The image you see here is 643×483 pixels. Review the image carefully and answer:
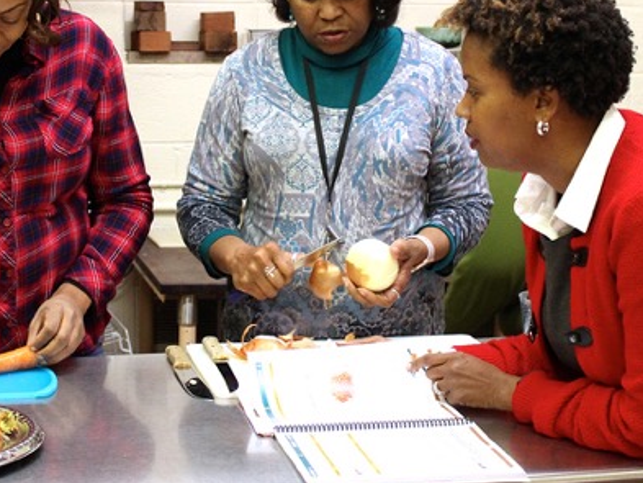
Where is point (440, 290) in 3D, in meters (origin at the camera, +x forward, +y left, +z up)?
(2.27, -0.22, -0.09)

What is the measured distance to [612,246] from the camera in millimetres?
1596

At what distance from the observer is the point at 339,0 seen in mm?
2114

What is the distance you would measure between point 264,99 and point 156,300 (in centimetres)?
174

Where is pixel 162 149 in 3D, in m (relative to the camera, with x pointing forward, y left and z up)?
(3.93, 0.51, 0.30)

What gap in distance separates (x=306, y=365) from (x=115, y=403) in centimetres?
31

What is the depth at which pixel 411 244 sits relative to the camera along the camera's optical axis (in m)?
2.06

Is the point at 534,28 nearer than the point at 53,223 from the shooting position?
Yes

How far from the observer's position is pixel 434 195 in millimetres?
2249

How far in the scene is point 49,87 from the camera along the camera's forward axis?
2.02m

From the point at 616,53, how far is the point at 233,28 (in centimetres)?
239

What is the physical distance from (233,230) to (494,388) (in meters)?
0.61

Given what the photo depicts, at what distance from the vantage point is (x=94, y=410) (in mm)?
1821

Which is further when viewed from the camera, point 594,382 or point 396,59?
point 396,59

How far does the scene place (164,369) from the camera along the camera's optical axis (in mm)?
2051

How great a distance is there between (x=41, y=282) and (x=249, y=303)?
0.38 meters

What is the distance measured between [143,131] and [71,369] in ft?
6.43

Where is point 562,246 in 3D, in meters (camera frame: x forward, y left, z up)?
(1.74, -0.35, -0.01)

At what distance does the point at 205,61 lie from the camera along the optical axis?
12.9 ft

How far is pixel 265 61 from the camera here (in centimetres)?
220

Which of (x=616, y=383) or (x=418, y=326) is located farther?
(x=418, y=326)
